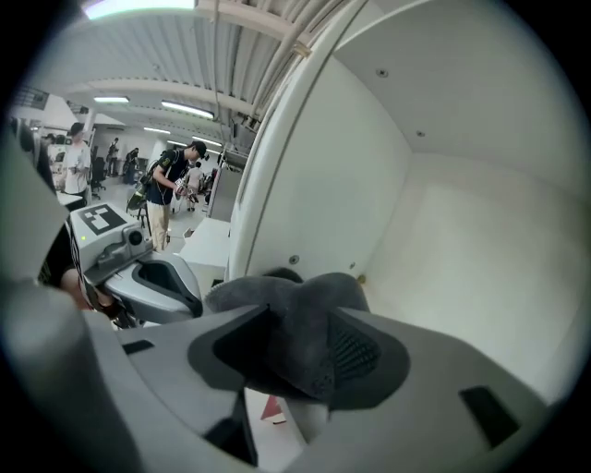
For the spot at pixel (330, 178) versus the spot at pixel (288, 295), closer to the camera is the spot at pixel (288, 295).
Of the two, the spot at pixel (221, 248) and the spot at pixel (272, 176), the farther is the spot at pixel (221, 248).
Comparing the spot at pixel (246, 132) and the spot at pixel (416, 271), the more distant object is the spot at pixel (246, 132).
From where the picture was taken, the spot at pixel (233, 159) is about 2.674 m away.
